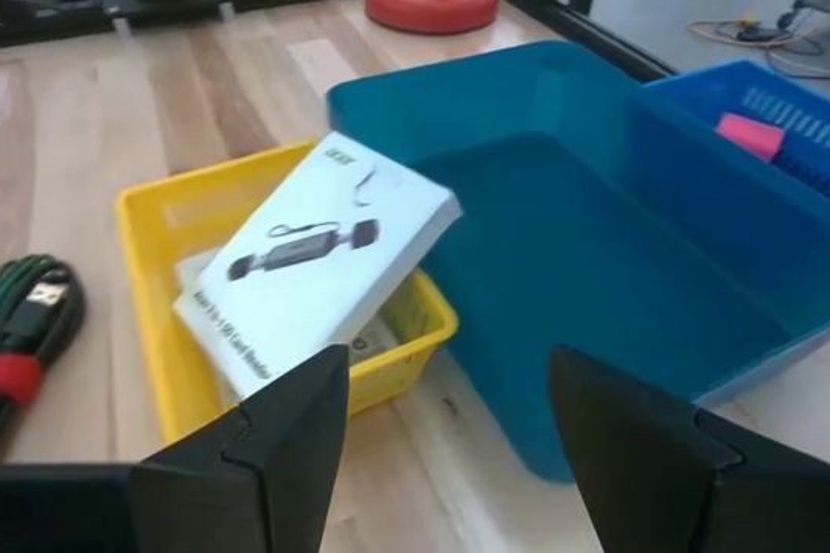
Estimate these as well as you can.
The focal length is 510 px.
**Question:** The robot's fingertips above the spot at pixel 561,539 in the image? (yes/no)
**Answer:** Yes.

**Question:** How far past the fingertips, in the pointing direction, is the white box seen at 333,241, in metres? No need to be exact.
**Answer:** 0.12 m from the fingertips.

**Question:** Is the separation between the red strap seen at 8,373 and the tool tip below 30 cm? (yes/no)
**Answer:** Yes.

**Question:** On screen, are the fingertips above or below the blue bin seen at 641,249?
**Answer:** In the shot, the fingertips are below the blue bin seen at 641,249.

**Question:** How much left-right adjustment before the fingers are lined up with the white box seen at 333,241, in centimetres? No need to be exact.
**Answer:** It's 4 cm to the left.

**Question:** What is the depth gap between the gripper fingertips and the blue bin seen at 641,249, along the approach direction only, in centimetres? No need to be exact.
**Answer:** Something like 20 cm.

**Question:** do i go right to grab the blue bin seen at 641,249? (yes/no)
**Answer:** Yes.

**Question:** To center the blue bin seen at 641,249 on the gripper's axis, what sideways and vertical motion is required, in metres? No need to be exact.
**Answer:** It's 0.14 m to the right and 0.04 m down.

